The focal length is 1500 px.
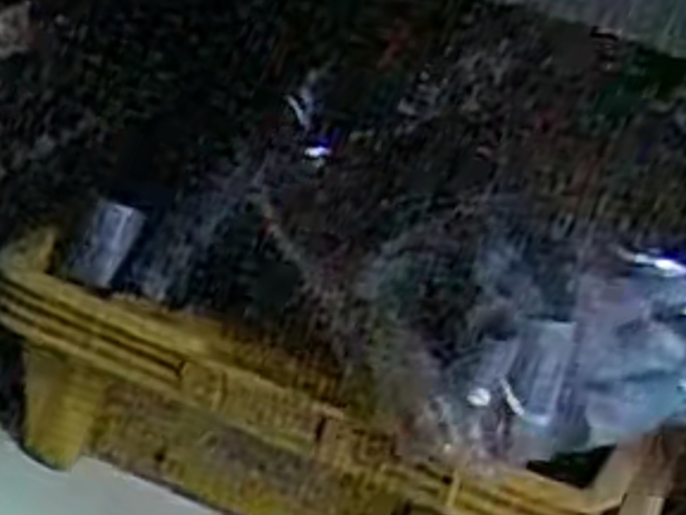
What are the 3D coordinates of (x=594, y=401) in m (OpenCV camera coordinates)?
(0.116, 0.068, 0.730)

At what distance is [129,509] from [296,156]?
23.2 centimetres

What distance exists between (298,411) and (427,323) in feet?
0.26

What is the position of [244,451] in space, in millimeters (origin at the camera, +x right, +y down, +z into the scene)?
(-52, 103, 794)

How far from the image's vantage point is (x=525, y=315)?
729 millimetres

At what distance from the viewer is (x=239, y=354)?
2.471 feet

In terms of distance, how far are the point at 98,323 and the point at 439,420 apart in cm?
19.3

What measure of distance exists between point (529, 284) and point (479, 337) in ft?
0.13

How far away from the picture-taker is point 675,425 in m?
0.75

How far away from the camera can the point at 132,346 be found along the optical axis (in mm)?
778

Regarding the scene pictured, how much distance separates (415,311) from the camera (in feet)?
2.36

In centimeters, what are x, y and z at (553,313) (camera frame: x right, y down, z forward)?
(9.9, 2.7, 74.0)

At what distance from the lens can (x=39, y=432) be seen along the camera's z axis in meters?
0.87

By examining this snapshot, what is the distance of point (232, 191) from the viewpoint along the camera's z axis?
0.83m

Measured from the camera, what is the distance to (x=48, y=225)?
849 millimetres

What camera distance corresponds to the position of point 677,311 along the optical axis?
0.77 metres
